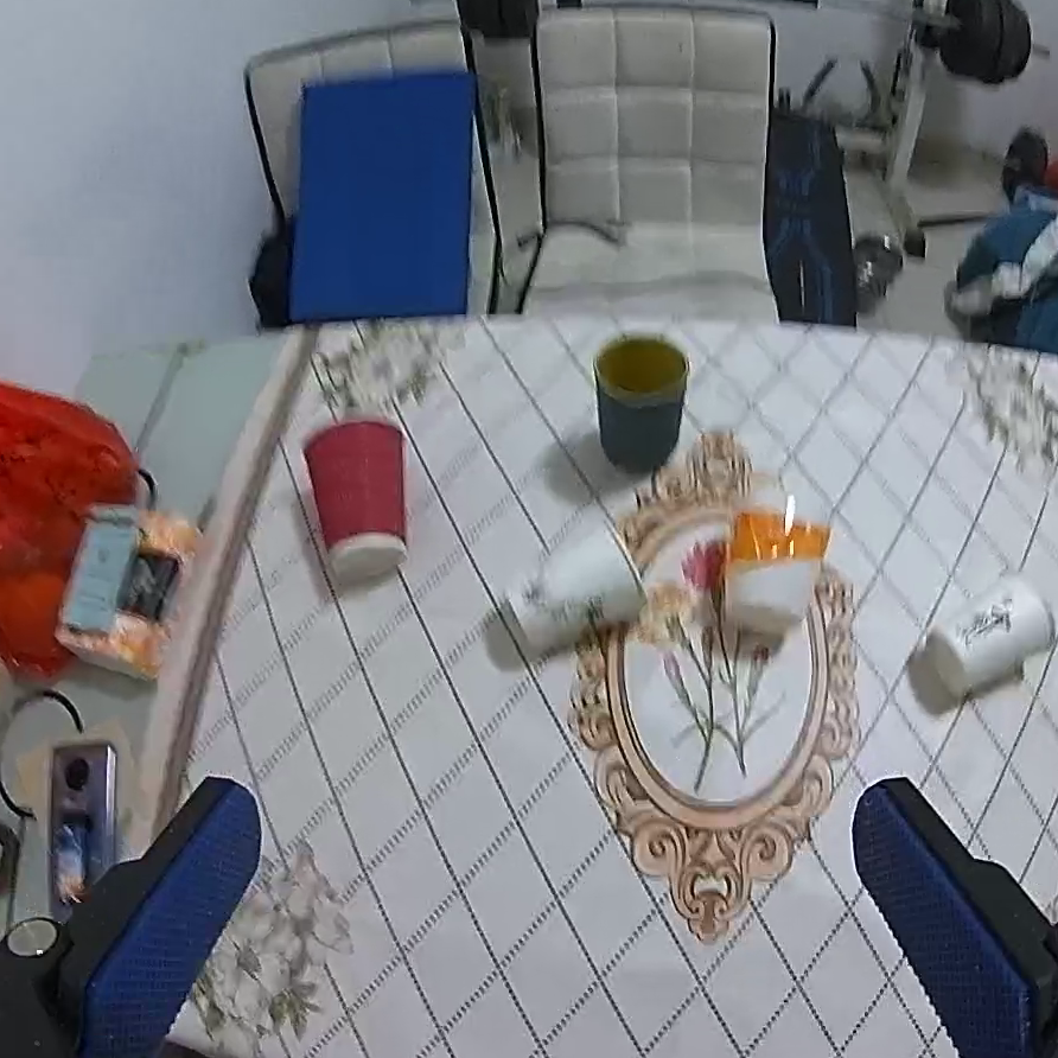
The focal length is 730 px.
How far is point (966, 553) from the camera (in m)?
0.556
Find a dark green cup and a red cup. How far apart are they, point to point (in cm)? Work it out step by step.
Dark green cup: pixel (639, 401), depth: about 52.4 cm
Red cup: pixel (357, 501), depth: about 54.1 cm
Offset in the image plane: about 22.5 cm
Depth offset = 54.1 - 52.4 = 1.7 cm
Total distance = sqrt(offset in the image plane^2 + depth offset^2) = sqrt(22.5^2 + 1.7^2) = 22.6 cm
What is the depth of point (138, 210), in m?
0.794
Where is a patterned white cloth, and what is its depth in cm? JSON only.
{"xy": [427, 809], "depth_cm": 49.6}
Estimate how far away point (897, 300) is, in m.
1.678
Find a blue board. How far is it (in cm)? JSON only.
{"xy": [380, 202], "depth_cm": 103.6}
